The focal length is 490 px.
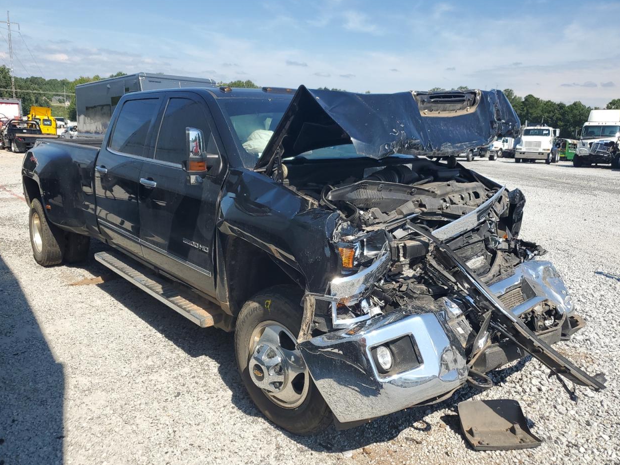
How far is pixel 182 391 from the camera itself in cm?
349

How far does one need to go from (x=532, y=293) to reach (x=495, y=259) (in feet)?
1.13

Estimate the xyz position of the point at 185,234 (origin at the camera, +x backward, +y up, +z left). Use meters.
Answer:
(-3.65, -0.02, 0.93)

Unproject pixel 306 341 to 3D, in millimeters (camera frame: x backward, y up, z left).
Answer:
(-2549, -565, 17)

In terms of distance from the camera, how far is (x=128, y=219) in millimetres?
4381

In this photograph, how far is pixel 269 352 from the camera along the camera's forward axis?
294 cm

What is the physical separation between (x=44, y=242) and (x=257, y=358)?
172 inches

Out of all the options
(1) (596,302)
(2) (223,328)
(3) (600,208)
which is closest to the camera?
(2) (223,328)

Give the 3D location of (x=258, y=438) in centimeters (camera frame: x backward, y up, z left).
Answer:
(-299, -126, 31)

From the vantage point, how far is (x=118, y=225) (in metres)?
4.58

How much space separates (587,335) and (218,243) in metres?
3.35

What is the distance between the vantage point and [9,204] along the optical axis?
35.9ft

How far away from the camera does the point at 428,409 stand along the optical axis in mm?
3310

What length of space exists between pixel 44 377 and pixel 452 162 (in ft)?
12.2

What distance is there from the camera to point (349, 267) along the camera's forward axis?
2540 millimetres

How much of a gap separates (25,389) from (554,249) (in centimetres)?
690

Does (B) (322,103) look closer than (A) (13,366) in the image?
Yes

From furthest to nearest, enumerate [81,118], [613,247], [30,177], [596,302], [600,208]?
1. [81,118]
2. [600,208]
3. [613,247]
4. [30,177]
5. [596,302]

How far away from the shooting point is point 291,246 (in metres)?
2.72

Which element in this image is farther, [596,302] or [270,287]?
[596,302]

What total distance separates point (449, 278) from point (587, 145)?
2863 centimetres

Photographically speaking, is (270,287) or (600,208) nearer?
(270,287)

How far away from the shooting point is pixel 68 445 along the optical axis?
9.59ft
